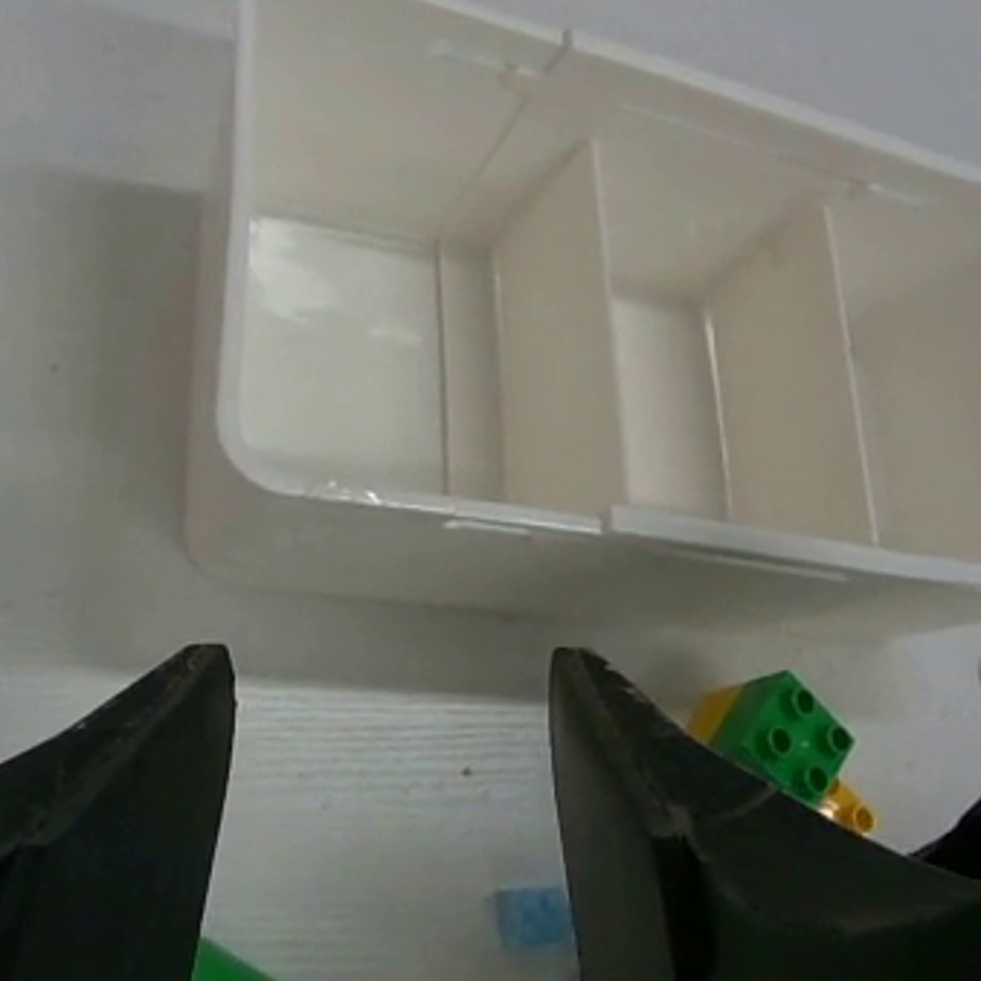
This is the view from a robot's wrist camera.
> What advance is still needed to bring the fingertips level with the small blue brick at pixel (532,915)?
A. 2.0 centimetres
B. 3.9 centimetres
B
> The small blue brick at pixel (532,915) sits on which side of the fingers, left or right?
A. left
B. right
B
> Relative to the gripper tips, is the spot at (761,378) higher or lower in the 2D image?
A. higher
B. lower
A
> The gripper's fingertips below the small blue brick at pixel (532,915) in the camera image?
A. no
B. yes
A
